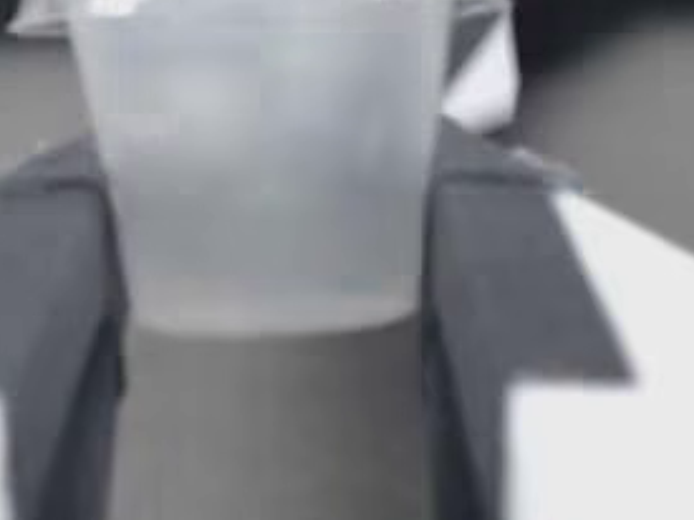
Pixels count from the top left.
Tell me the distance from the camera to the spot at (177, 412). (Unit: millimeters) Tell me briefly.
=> Roughly 406 mm.
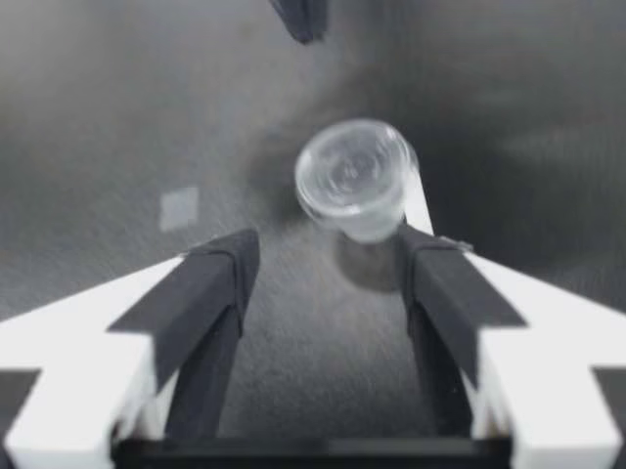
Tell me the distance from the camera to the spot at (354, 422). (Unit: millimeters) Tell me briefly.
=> Roughly 210 mm.
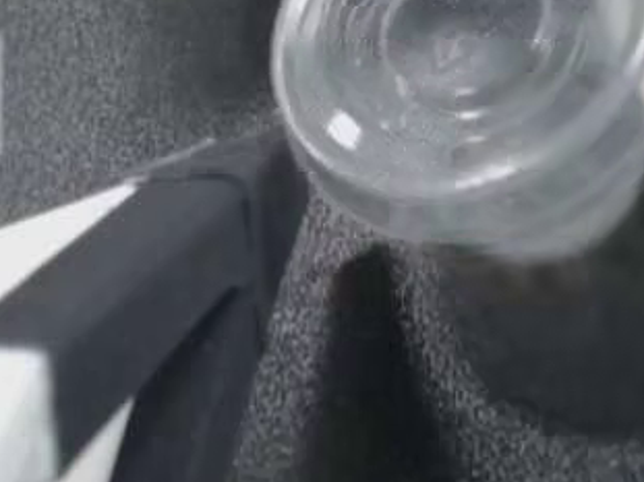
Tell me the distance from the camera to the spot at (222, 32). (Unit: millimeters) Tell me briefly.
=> Roughly 187 mm.
